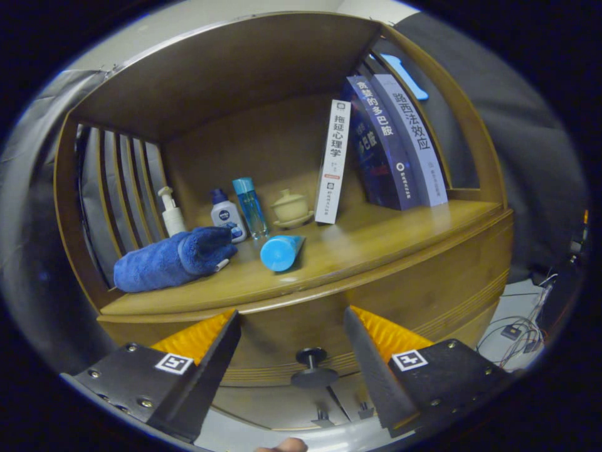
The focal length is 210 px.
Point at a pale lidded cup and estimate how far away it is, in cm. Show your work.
Location: (290, 207)
Opposite edges: (273, 211), (308, 205)
Apparent size = √((308 - 273)² + (211 - 205)²) = 36 px
Real size ≈ 6.9 cm
Distance from the camera = focal length · real size / apparent size = 210 · 6.9 / 36 = 40.2 cm
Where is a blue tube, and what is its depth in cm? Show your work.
Location: (281, 252)
Opposite edges: (266, 242), (295, 257)
Apparent size = √((295 - 266)² + (257 - 242)²) = 33 px
Real size ≈ 2.8 cm
Distance from the camera = focal length · real size / apparent size = 210 · 2.8 / 33 = 17.8 cm
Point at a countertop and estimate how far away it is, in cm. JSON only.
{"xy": [377, 242], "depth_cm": 18.2}
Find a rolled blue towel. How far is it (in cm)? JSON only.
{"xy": [174, 258], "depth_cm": 20.0}
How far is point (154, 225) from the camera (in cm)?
36.7
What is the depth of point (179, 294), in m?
0.188
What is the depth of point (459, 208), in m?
0.187
